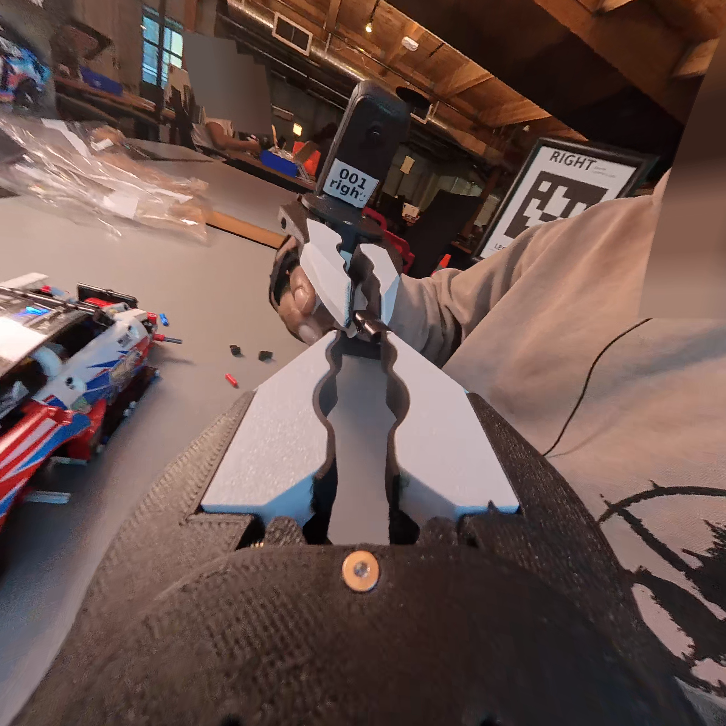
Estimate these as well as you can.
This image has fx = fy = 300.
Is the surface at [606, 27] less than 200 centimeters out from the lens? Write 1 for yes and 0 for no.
0
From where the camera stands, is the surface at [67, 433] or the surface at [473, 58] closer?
the surface at [67, 433]
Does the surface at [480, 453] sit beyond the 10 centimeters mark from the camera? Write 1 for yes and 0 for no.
0
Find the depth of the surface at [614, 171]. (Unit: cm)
62.0 centimeters
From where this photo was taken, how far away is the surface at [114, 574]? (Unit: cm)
5.3 centimeters
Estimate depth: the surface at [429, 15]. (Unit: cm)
319.5 centimeters
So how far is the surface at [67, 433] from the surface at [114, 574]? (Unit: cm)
13.8 centimeters
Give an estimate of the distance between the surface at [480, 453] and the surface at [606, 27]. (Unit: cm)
504.1 centimeters
